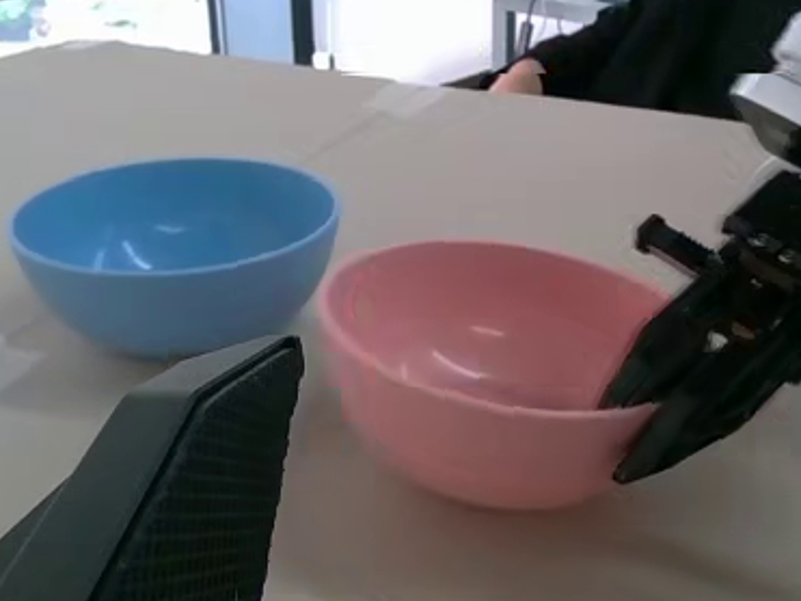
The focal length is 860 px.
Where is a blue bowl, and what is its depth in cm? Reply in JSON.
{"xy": [132, 251], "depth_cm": 41.6}
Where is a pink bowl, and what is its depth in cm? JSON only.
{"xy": [473, 353], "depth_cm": 35.3}
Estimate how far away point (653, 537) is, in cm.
27.7
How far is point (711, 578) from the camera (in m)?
0.262
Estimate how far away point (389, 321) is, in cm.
33.8
